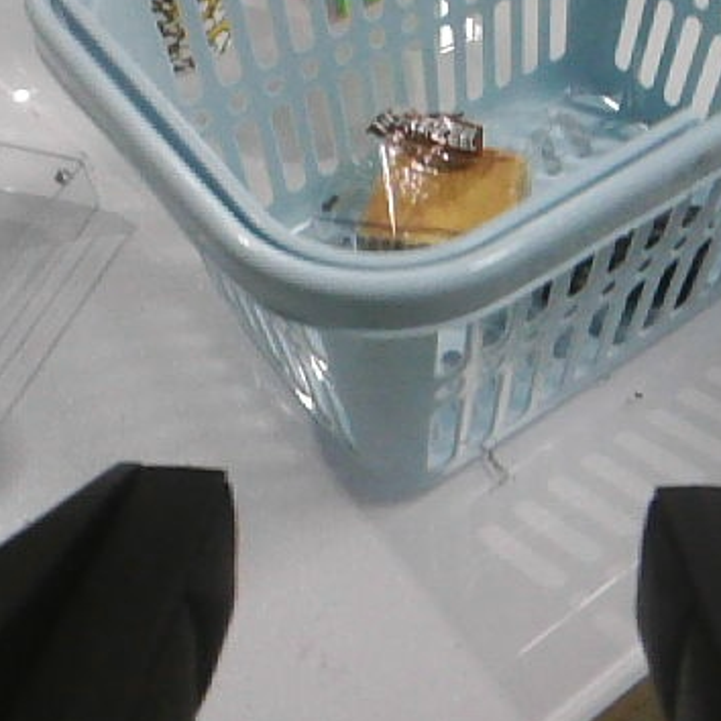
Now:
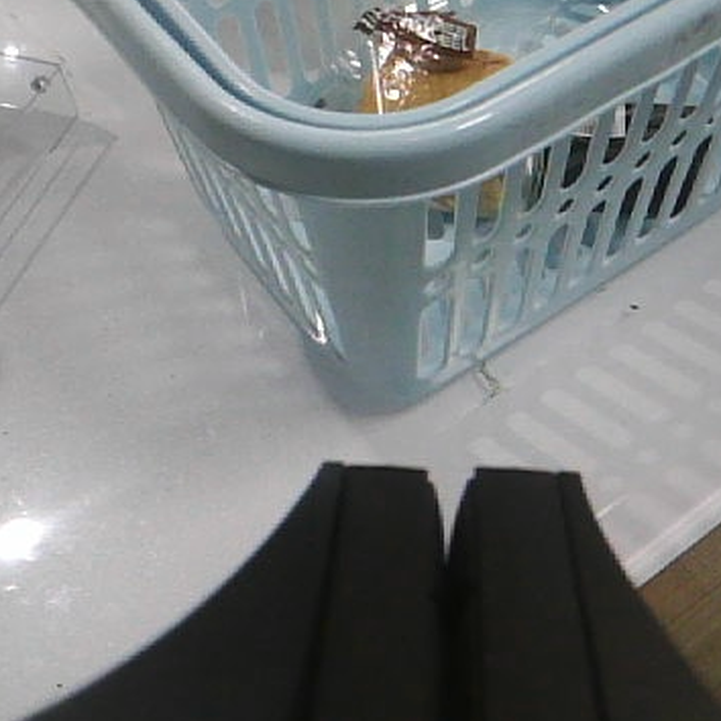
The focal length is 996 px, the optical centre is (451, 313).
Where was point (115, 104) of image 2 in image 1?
[135, 192]
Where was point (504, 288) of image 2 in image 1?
[512, 384]
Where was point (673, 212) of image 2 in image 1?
[675, 305]
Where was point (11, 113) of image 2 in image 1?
[35, 203]
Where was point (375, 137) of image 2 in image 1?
[393, 279]
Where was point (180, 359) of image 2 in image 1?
[198, 448]
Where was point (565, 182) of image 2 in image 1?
[571, 290]
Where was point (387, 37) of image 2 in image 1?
[398, 138]
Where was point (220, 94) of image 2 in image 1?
[247, 236]
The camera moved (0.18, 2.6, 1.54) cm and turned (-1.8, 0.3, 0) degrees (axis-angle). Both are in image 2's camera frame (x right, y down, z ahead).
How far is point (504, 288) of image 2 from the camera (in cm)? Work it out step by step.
Match in image 1: (512, 384)
Lens distortion: small
Corrected for the turn = (512, 384) rotated by (1.8, -0.3, 0) degrees = (507, 353)
Shift in y = 353 - 288 = 65 px
Pixels from centre = 353 - 313 = 40 px
Depth = (focal length × move down - pixels from centre × move ahead) / shift = (996 × 2.6 - 40 × 1.54) / 65 = (2589.6 - 61.6) / 65 = 2528 / 65 = 38.9 cm
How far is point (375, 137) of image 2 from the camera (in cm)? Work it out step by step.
Match in image 1: (393, 279)
Lens distortion: small
Corrected for the turn = (393, 279) rotated by (1.8, -0.3, 0) degrees = (388, 248)
Shift in y = 248 - 137 = 111 px
Pixels from centre = 248 - 313 = -65 px
Depth = (focal length × move down - pixels from centre × move ahead) / shift = (996 × 2.6 - (-65) × 1.54) / 111 = (2589.6 - (-100.1)) / 111 = 2689.7 / 111 = 24.2 cm
